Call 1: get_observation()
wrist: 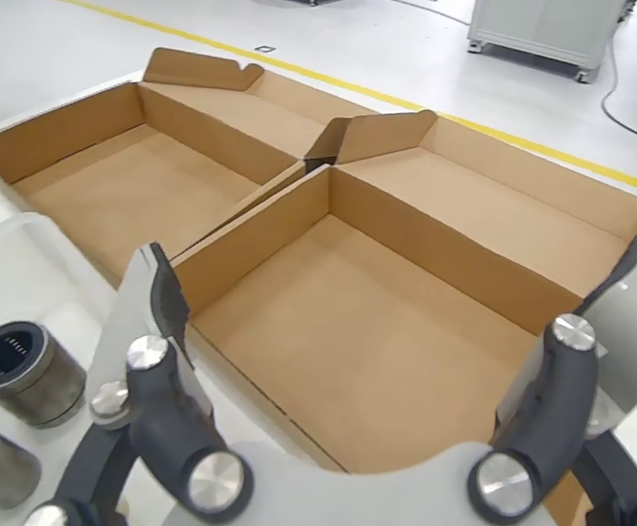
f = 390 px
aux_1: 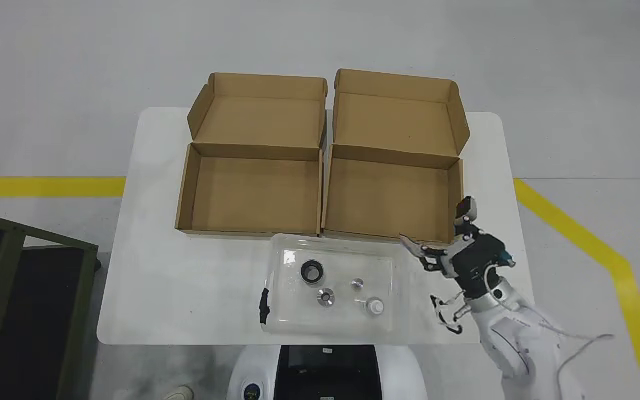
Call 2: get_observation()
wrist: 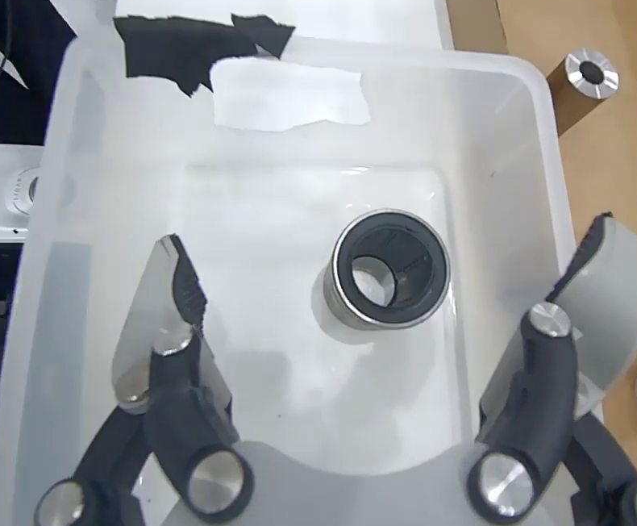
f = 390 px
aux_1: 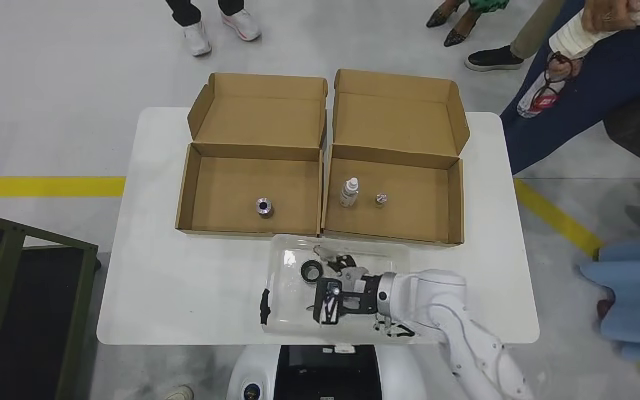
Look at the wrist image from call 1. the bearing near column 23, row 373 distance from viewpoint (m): 0.273
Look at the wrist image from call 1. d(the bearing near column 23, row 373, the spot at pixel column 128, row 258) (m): 0.167
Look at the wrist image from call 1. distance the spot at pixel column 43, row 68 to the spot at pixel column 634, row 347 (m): 2.836
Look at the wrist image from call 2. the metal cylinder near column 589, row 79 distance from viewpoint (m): 0.201
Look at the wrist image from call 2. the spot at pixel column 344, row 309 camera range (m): 0.171
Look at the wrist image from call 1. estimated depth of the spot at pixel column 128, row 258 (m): 0.422
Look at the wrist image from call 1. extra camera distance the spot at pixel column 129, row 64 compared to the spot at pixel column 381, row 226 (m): 1.780
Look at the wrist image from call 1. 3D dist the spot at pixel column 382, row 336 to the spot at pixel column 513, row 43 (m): 2.514
